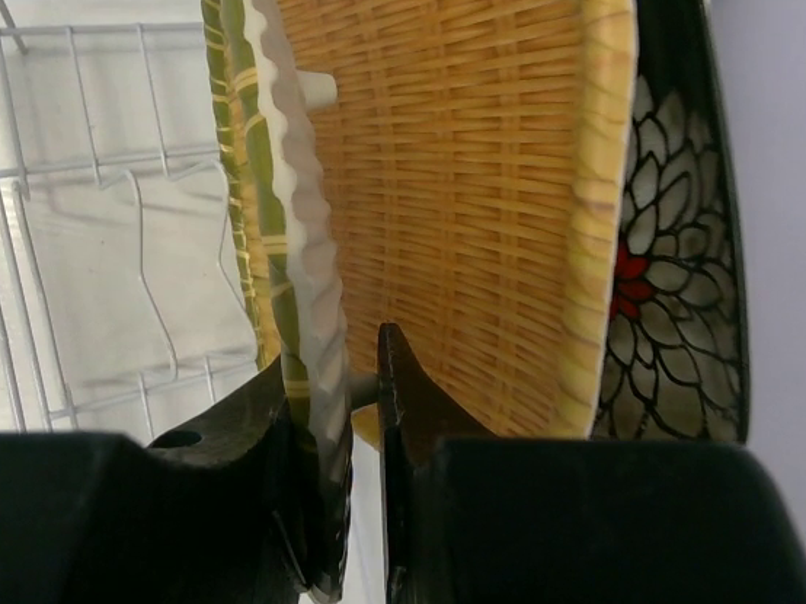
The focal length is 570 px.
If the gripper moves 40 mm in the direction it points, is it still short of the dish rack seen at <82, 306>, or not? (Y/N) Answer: Y
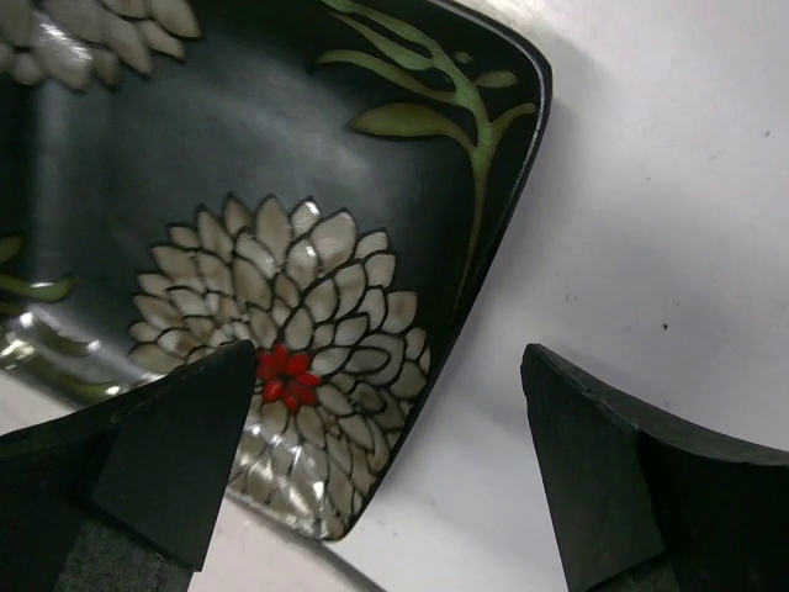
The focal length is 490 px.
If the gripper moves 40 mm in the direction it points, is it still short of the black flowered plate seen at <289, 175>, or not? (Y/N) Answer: Y
